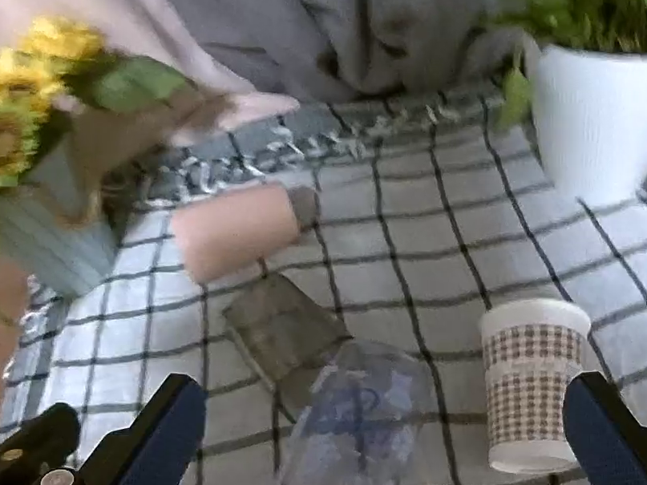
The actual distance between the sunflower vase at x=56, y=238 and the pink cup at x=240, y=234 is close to 19.4 cm.
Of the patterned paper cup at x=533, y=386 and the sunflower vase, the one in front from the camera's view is the patterned paper cup.
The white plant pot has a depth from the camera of 36.0 cm.
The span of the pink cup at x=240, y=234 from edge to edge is 7.4 cm.
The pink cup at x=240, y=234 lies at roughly 43.0 cm from the camera.
